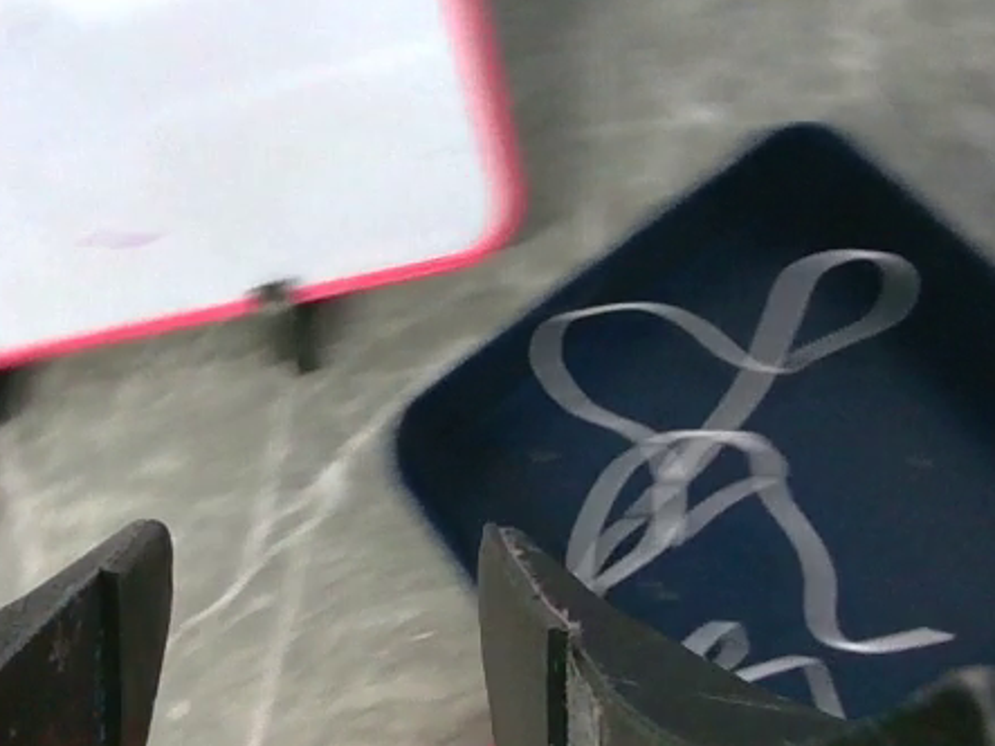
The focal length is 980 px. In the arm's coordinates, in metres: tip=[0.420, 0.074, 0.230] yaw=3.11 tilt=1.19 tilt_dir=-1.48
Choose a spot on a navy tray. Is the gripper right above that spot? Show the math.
Navy tray: pixel (962, 342)
Going straight down, the gripper lands at: (530, 649)
Error right in the picture ≈ 0.150 m
Error up in the picture ≈ 0.094 m
Picture right, in the arm's axes = (cos(yaw), sin(yaw)) = (cos(3.11), sin(3.11)) = (-1.000, 0.032)
Picture up, in the arm's axes = (-sin(yaw), cos(yaw)) = (-0.032, -1.000)
Move = error right × picture right + error up × picture up = 0.150 × (-1.000, 0.032) + 0.094 × (-0.032, -1.000) = (-0.153, -0.089) m
New position = tip + move = (0.420, 0.074) + (-0.153, -0.089) = (0.267, -0.015) m
Length of the move = √((-0.153)² + (-0.089)²) = 0.177 m
Lined up (within 0.02 m)? 0.177 ≥ 0.02, so no
